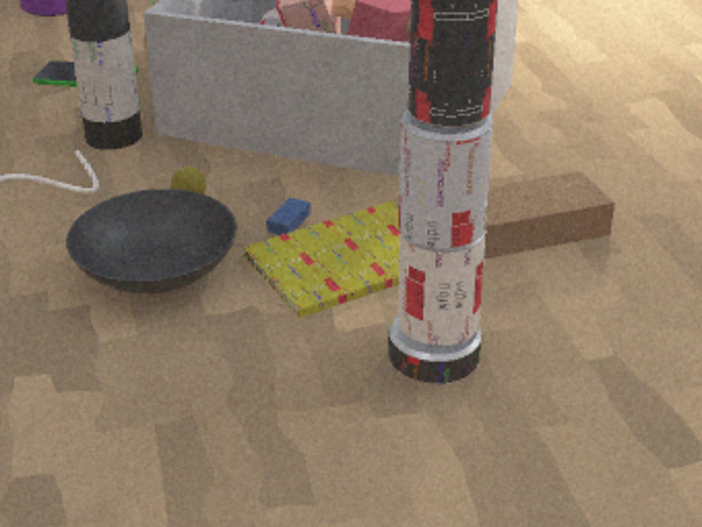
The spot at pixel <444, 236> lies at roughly 93 centimeters from the camera.
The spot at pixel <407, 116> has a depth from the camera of 90 centimeters.
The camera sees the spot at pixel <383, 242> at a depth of 119 centimeters.
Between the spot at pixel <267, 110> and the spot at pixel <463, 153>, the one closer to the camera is the spot at pixel <463, 153>.
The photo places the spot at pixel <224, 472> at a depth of 92 centimeters.
